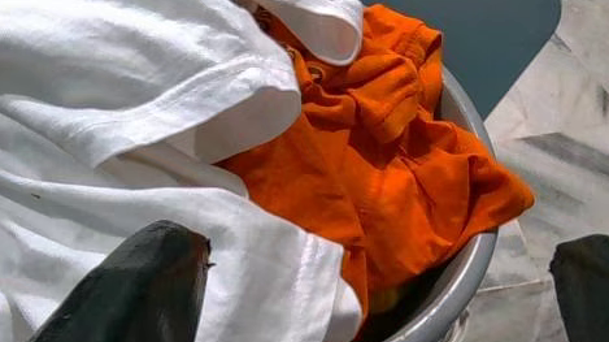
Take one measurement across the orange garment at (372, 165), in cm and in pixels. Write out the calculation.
Real size ≈ 16.2 cm
Endpoints: (280, 22), (435, 264)
Size in the image = √((435 − 280)² + (264 − 22)²) = 287 px
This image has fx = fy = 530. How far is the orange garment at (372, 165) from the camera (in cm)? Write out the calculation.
Distance = focal length × real size ÷ size in the image = 530 × 16.2 ÷ 287 = 29.9 cm
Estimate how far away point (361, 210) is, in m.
0.30
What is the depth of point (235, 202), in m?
0.20
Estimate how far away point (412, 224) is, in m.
0.31
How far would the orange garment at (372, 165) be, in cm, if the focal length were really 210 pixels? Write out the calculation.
Distance = focal length × real size ÷ size in the image = 210 × 16.2 ÷ 287 = 11.9 cm
